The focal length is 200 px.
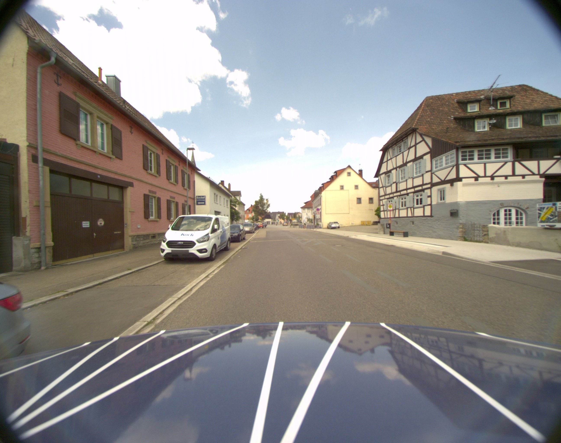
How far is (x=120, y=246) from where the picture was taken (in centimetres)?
1053

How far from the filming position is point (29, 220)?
249 inches

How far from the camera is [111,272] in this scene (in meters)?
6.45

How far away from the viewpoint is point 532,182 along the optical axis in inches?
464

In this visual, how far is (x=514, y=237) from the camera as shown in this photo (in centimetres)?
943

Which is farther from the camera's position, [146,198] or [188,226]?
[146,198]

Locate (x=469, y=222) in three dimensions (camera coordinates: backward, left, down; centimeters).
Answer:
(-1243, -1185, -10)

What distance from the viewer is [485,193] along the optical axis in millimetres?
12258

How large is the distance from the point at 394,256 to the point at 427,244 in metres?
4.17

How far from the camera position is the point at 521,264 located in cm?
702

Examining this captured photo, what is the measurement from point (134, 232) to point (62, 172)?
470cm

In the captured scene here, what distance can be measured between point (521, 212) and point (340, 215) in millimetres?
31710

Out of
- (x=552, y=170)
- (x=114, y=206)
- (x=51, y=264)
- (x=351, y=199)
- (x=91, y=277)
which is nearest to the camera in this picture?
(x=91, y=277)

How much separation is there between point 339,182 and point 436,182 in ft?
99.5

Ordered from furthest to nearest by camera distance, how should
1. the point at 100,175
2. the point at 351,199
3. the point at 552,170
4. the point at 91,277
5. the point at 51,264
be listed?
the point at 351,199
the point at 552,170
the point at 100,175
the point at 51,264
the point at 91,277

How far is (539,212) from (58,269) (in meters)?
19.4

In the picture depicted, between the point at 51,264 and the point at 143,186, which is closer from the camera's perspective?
the point at 51,264

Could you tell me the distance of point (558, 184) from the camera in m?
13.3

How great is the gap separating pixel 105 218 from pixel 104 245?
4.27ft

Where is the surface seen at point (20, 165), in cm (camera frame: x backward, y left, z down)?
(-619, 820, -182)

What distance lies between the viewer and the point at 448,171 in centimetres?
1305

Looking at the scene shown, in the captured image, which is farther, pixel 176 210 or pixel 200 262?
pixel 176 210

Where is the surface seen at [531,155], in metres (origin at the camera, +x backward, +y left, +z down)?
(-13.37, -16.97, -4.65)
